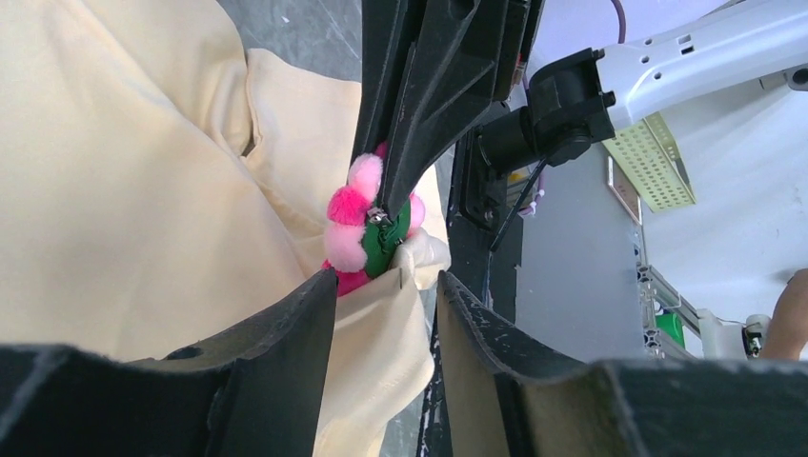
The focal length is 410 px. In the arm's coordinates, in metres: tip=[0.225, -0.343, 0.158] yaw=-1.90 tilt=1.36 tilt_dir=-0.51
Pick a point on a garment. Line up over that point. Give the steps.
Garment: pixel (143, 190)
Where the gripper would land: (371, 284)
Error right in the picture ≈ -0.069 m
Error up in the picture ≈ 0.066 m
Picture right, in the arm's axes = (cos(yaw), sin(yaw)) = (cos(-1.90), sin(-1.90)) = (-0.323, -0.946)
Picture up, in the arm's axes = (-sin(yaw), cos(yaw)) = (0.946, -0.323)
Move = error right · picture right + error up · picture up = -0.069 · (-0.323, -0.946) + 0.066 · (0.946, -0.323) = (0.085, 0.044) m
Target = tip + move = (0.225, -0.343) + (0.085, 0.044) = (0.310, -0.299) m
Distance to move = √(0.085² + 0.044²) = 0.096 m
Lined up before moving (within 0.02 m)? 0.096 ≥ 0.02, so no
